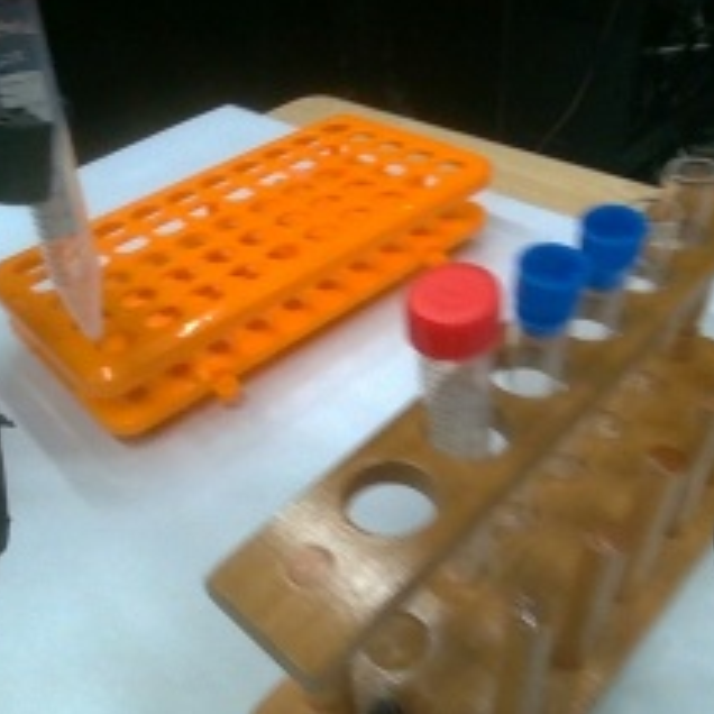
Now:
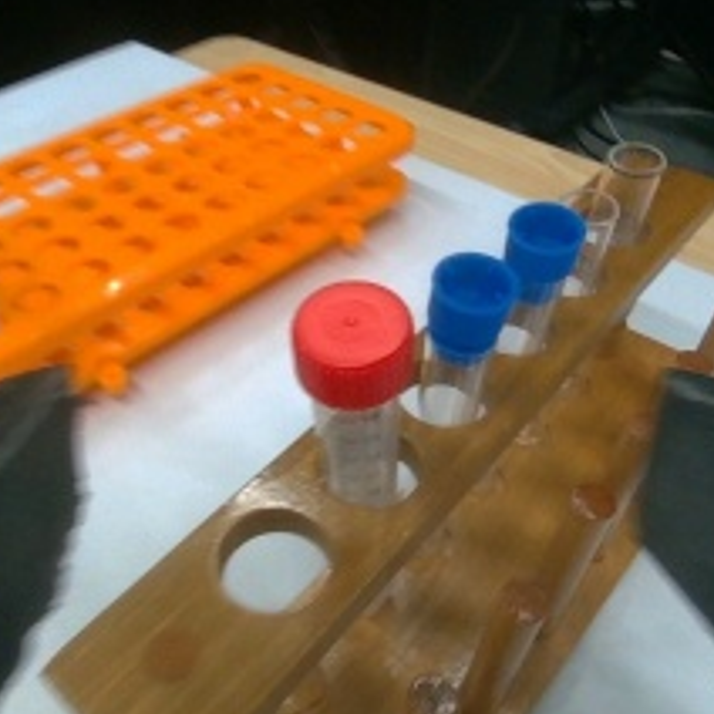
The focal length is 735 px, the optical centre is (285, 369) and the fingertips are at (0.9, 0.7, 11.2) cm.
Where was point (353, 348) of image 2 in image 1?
[454, 311]
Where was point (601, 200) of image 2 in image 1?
[664, 207]
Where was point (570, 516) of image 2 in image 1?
[647, 474]
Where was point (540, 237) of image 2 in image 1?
[607, 232]
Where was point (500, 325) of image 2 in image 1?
[573, 303]
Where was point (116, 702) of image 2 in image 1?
[268, 599]
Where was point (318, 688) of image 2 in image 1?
[423, 643]
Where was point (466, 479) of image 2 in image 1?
[550, 438]
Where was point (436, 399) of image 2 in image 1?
[522, 379]
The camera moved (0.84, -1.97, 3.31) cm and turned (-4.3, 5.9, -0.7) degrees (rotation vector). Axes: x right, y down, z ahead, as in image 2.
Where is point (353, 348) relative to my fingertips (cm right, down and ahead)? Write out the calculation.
In image 1: (454, 311)
Lens distortion: small
With the camera's turn undone = (454, 311) rotated by (4.3, -5.9, 0.7) degrees = (378, 258)
Shift in y = 258 − 348 = -90 px
Pixels from centre = 258 − 369 = -111 px
Depth = (focal length × move down − pixels from centre × move ahead) ÷ shift = (735 × (-1.97) − (-111) × 3.31) ÷ (-90) = (-1447.95 − (-367.41)) ÷ (-90) = -1080.54 ÷ (-90) = 12.0 cm
Right of the camera = (x − centre x) × depth ÷ focal length = (353 − 285) × 12.0 ÷ 735 = 1.1 cm
Down from the camera = (y − centre y) × depth ÷ focal length = (348 − 369) × 12.0 ÷ 735 = -0.3 cm
Offset = (right, down, depth) − fingertips = (1.1, -0.3, 12.0) − (0.9, 0.7, 11.2) = (0.2, -1.0, 0.8) cm
Would the fingertips close on that exact spot? maybe
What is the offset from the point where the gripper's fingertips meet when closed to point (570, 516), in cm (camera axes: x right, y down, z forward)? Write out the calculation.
In image 1: (647, 474)
Lens distortion: small
With the camera's turn undone = (647, 474) rotated by (4.3, -5.9, 0.7) degrees = (554, 419)
Shift in y = 419 − 516 = -97 px
Pixels from centre = 419 − 369 = 50 px
Depth = (focal length × move down − pixels from centre × move ahead) ÷ shift = (735 × (-1.97) − 50 × 3.31) ÷ (-97) = (-1447.95 − 165.5) ÷ (-97) = -1613.45 ÷ (-97) = 16.6 cm
Right of the camera = (x − centre x) × depth ÷ focal length = (570 − 285) × 16.6 ÷ 735 = 6.4 cm
Down from the camera = (y − centre y) × depth ÷ focal length = (516 − 369) × 16.6 ÷ 735 = 3.3 cm
Offset = (right, down, depth) − fingertips = (6.4, 3.3, 16.6) − (0.9, 0.7, 11.2) = (5.5, 2.6, 5.4) cm
Would the fingertips close on that exact spot? no
